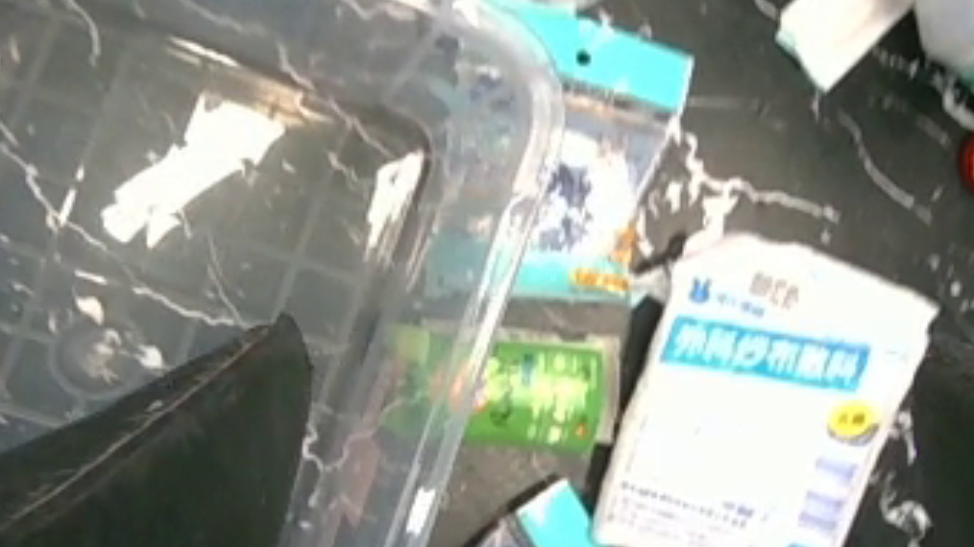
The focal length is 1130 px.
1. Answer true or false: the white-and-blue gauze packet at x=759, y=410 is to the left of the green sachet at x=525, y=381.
false
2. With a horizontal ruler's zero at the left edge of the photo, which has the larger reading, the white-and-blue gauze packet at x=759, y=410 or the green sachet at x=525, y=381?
the white-and-blue gauze packet
